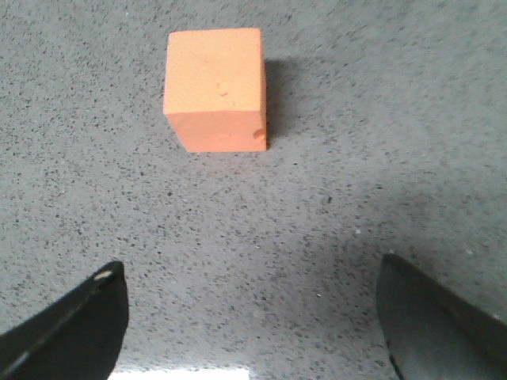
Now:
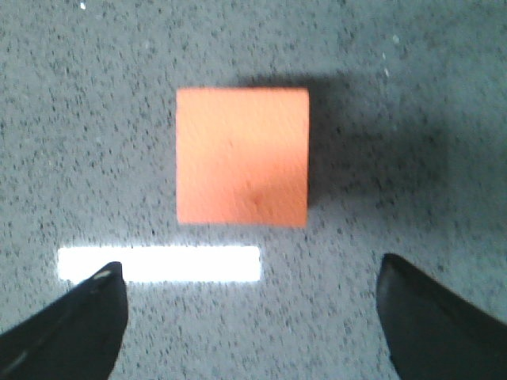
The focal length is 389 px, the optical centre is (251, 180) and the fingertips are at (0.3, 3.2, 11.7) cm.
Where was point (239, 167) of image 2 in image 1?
[211, 75]
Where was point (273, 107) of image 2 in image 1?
[235, 37]
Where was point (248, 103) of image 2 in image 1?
[218, 36]
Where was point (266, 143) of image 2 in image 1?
[230, 59]
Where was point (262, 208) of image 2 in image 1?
[227, 100]
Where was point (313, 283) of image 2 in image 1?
[276, 206]
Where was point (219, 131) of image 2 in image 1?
[198, 53]
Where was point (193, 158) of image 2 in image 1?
[178, 71]
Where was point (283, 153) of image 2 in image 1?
[243, 64]
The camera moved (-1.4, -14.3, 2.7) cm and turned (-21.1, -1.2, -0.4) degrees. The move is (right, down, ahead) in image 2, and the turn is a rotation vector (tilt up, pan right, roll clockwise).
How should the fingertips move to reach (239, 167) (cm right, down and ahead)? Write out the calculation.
In image 1: (211, 75)
Lens distortion: small
Without the rotation = (211, 75) rotated by (21.1, 1.2, 0.4) degrees = (214, -105)
Disparity in y = -105 - 167 = -272 px
Pixels from centre = -105 - 180 = -285 px
Depth = (focal length · move down - pixels from centre · move ahead) / disparity = (389 · (-14.3) - (-285) · 2.7) / (-272) = (-5562.7 - (-769.5)) / (-272) = -4793.2 / (-272) = 17.6 cm
Right of the camera = (x - centre x) · depth / focal length = (239 - 251) · 17.6 / 389 = -0.5 cm
Down from the camera = (y - centre y) · depth / focal length = (167 - 180) · 17.6 / 389 = -0.6 cm
From the fingertips = (right, down, depth) - fingertips = (-0.5, -0.6, 17.6) - (0.3, 3.2, 11.7) = (-0.8, -3.8, 5.9) cm
Between the fingers? no
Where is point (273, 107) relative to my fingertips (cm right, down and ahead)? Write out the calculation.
In image 1: (235, 37)
Lens distortion: small
Without the rotation = (235, 37) rotated by (21.1, 1.2, 0.4) degrees = (242, -161)
Disparity in y = -161 - 107 = -268 px
Pixels from centre = -161 - 180 = -341 px
Depth = (focal length · move down - pixels from centre · move ahead) / disparity = (389 · (-14.3) - (-341) · 2.7) / (-268) = (-5562.7 - (-920.7)) / (-268) = -4642 / (-268) = 17.3 cm
Right of the camera = (x - centre x) · depth / focal length = (273 - 251) · 17.3 / 389 = 1.0 cm
Down from the camera = (y - centre y) · depth / focal length = (107 - 180) · 17.3 / 389 = -3.2 cm
From the fingertips = (right, down, depth) - fingertips = (1.0, -3.2, 17.3) - (0.3, 3.2, 11.7) = (0.7, -6.4, 5.6) cm
Between the fingers? no
